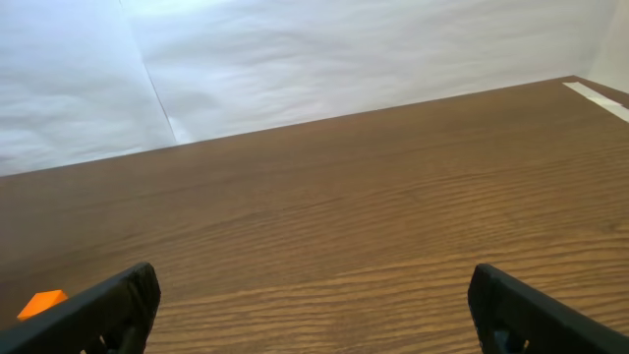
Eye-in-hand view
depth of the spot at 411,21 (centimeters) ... 55.1
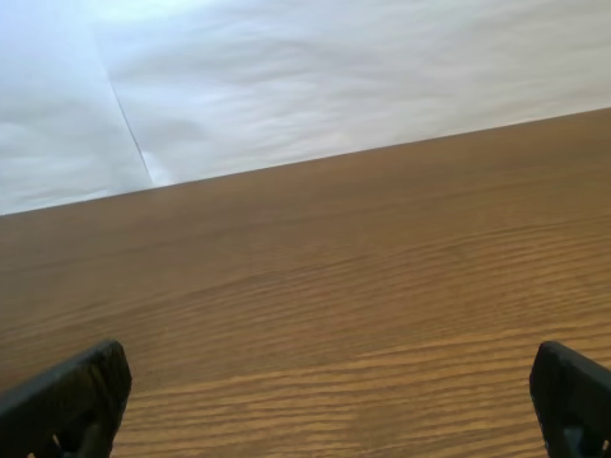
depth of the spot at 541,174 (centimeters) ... 48.8
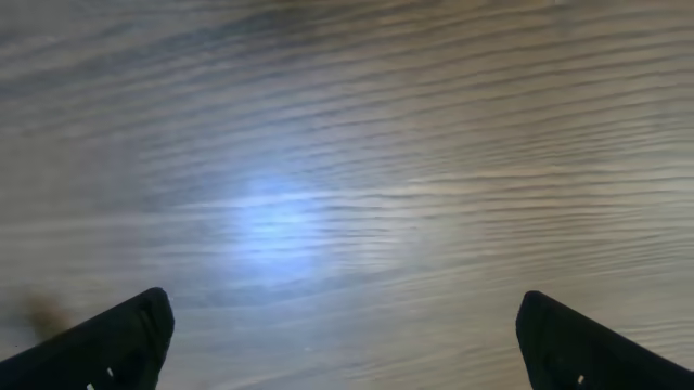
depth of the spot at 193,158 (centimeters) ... 25.1
